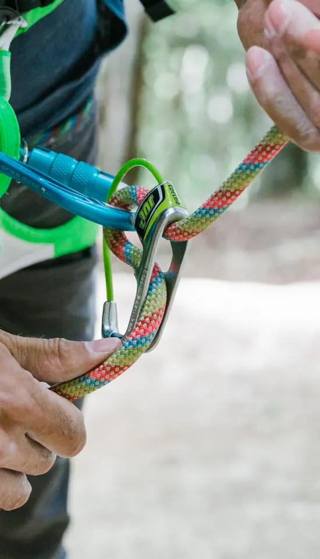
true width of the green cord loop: 27 millimetres.
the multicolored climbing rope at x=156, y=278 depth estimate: 426 millimetres.
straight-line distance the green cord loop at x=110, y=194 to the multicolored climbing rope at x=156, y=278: 60 millimetres.
